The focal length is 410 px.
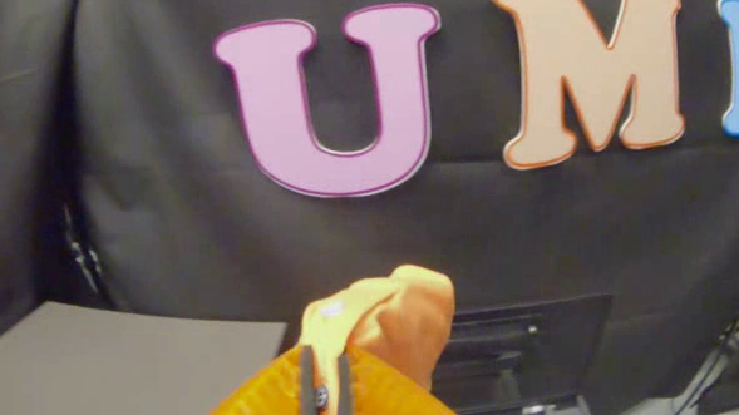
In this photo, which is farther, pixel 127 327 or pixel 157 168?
pixel 157 168

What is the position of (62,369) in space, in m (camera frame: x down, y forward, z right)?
(0.200, 0.302, -0.306)

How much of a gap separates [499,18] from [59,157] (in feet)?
2.366

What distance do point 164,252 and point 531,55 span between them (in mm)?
637

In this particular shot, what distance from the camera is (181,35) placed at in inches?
18.87

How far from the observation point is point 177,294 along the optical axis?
64.4cm

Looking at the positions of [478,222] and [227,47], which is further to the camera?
[478,222]

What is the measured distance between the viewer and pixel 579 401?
0.447m

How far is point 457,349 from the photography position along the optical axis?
43.1cm

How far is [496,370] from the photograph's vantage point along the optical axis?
17.41 inches

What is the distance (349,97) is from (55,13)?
1.696 feet

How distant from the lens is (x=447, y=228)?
1.846 feet

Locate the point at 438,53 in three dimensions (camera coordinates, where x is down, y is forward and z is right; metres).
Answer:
(-0.209, 0.455, 0.086)

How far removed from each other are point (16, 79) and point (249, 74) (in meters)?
0.381

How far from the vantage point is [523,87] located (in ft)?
1.514

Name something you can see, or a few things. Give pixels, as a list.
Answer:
- single orange cloth [382,316]

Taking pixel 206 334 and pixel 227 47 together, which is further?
pixel 227 47

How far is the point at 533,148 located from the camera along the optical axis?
1.629ft
